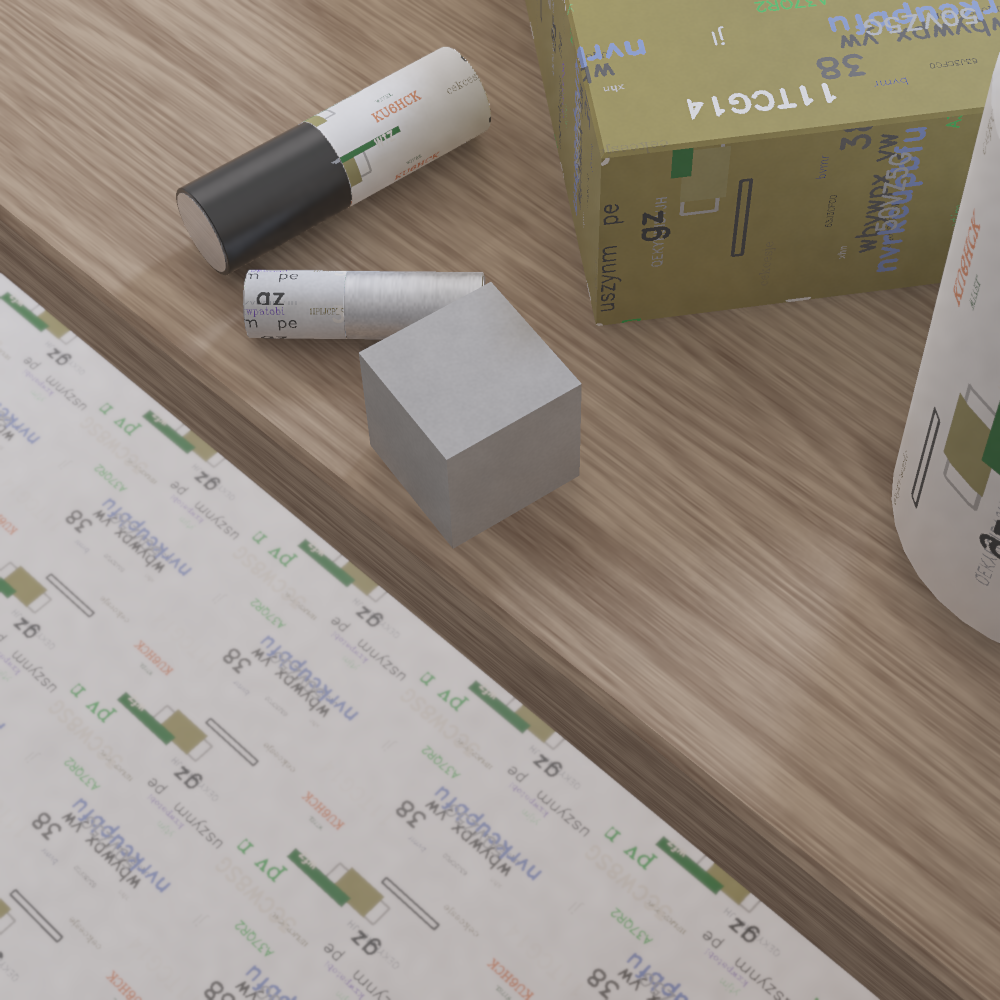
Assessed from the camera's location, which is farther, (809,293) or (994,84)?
(809,293)

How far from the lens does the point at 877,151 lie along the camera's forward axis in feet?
1.313

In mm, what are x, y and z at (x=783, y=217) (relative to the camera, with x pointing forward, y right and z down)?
(413, 57, -57)

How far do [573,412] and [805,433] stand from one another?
5.4 centimetres

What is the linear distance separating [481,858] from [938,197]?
84.3cm

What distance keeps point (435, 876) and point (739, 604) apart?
0.833m

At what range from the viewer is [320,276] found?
0.425 meters

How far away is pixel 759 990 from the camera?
115.7 cm

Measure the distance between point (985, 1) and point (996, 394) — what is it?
11.4cm

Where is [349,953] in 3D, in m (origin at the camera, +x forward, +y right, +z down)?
(1.174, -0.087, 0.261)

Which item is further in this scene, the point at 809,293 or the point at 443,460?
the point at 809,293

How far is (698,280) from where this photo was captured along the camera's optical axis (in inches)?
16.75

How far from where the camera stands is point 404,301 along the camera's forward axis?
0.422 meters

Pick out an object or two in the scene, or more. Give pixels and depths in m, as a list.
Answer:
- battery (346, 301): 0.422 m

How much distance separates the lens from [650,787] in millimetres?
394

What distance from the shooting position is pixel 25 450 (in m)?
1.377

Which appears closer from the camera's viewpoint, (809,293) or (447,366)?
(447,366)

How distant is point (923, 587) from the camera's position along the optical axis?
39.7 centimetres
